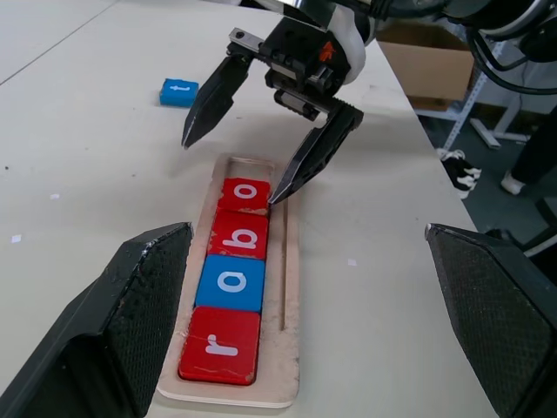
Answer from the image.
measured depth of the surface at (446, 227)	0.09 m.
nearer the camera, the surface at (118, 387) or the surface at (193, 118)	The surface at (118, 387).
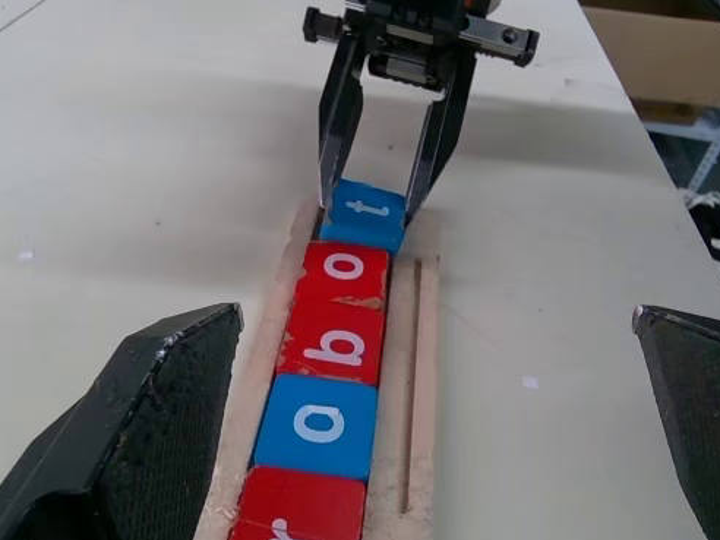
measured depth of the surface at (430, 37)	0.22 m.
